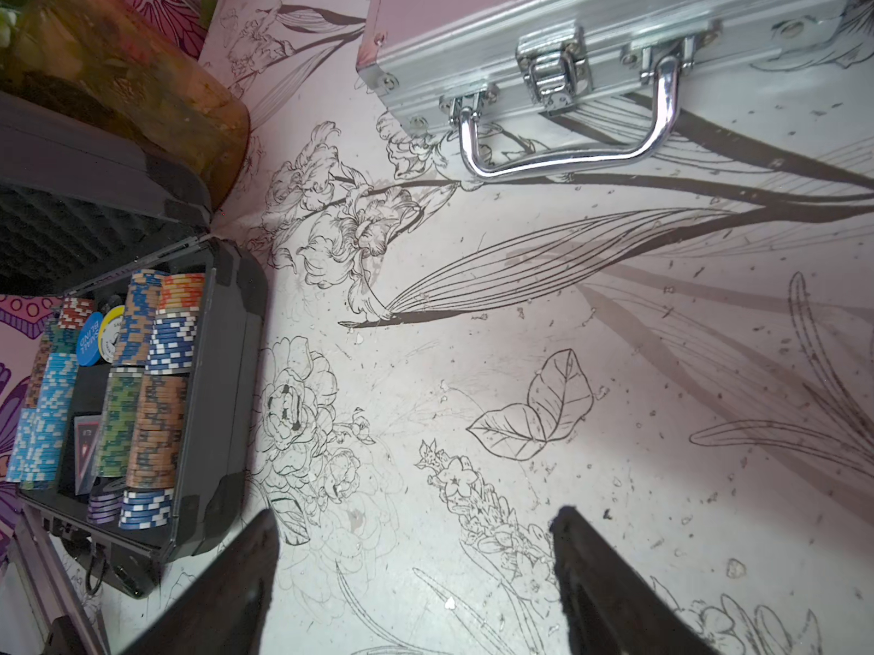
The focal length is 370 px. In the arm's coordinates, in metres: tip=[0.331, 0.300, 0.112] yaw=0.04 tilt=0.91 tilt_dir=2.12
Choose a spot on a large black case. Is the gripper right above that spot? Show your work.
Large black case: pixel (39, 206)
Where the gripper would land: (527, 492)
Gap right in the picture: about -0.291 m
Gap up in the picture: about 0.168 m
Picture right, in the arm's axes = (cos(yaw), sin(yaw)) = (cos(0.04), sin(0.04)) = (0.999, 0.040)
Picture up, in the arm's axes = (-sin(yaw), cos(yaw)) = (-0.040, 0.999)
Move = gap right * picture right + gap up * picture up = -0.291 * (0.999, 0.040) + 0.168 * (-0.040, 0.999) = (-0.297, 0.156) m
New position = tip + move = (0.331, 0.300) + (-0.297, 0.156) = (0.034, 0.456) m
Distance to move = sqrt((-0.297)^2 + 0.156^2) = 0.335 m
Lined up (within 0.02 m)? 0.335 >= 0.02, so no
